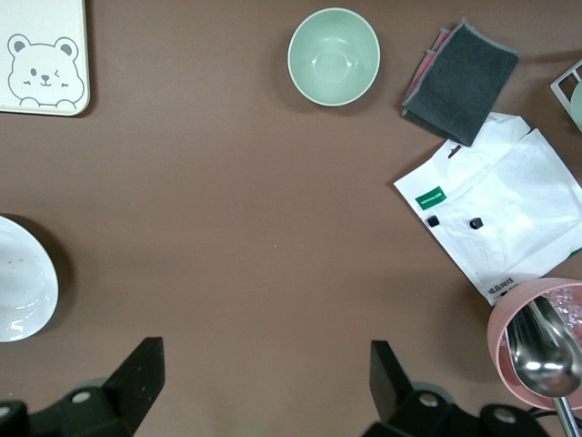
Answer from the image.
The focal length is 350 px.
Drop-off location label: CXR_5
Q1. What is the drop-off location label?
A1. CXR_5

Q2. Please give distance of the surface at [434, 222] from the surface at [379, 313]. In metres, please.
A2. 0.18

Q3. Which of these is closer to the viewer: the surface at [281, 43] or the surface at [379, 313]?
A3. surface at [281, 43]

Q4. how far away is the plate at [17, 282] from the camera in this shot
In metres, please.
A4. 0.59

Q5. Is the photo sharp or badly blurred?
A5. Fairly sharp

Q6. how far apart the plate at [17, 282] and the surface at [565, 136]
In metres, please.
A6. 0.90

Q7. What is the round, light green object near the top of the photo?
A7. Bowl

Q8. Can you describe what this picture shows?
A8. A robot's black gripper is above a brown surface with dishes, a folded dark cloth, a white packet and a metal utensil in a pink container around the edges.

